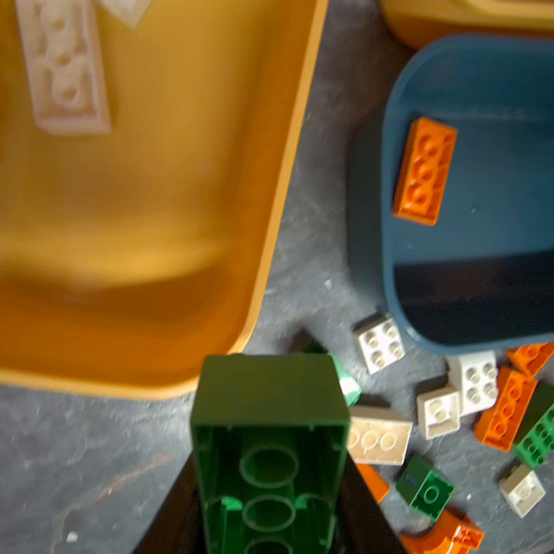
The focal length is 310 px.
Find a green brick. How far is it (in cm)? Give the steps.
Position in the image: (425, 489)
Edges: (403, 474), (447, 502)
Size in pixels = sqrt((447 - 403)^2 + (502 - 474)^2) = 52 px
True size: about 4.0 cm
Depth = focal length * true size / size in pixels = 310 * 4.0 / 52 = 23.8 cm
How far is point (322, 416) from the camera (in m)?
0.060
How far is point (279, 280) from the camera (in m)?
0.223
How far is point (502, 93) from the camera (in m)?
0.220
